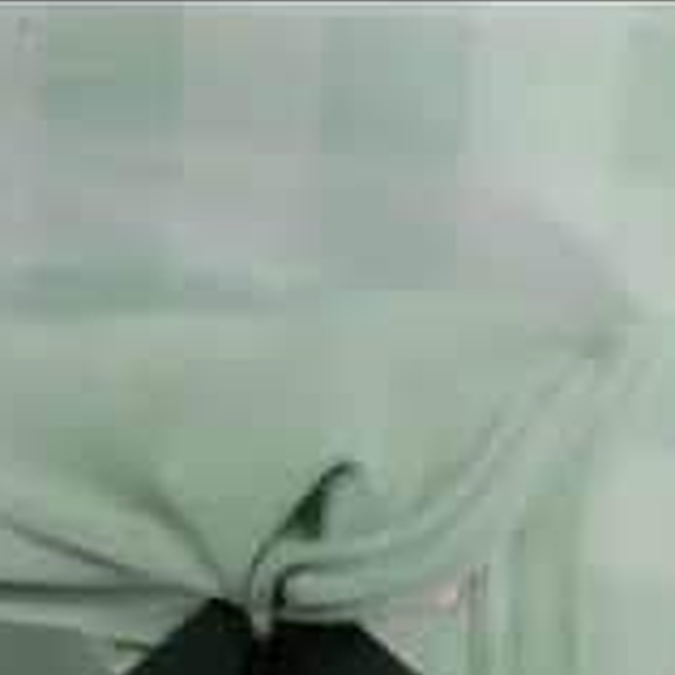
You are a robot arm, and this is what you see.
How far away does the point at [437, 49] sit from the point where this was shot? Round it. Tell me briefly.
Approximately 29 centimeters.

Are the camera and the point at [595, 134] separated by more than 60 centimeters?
nope

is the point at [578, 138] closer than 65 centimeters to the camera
yep

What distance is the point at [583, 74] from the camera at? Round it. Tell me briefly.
About 29 centimeters.

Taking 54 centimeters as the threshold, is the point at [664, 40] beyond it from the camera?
nope

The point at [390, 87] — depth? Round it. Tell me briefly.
Roughly 29 centimeters.

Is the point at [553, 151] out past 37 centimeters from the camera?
nope

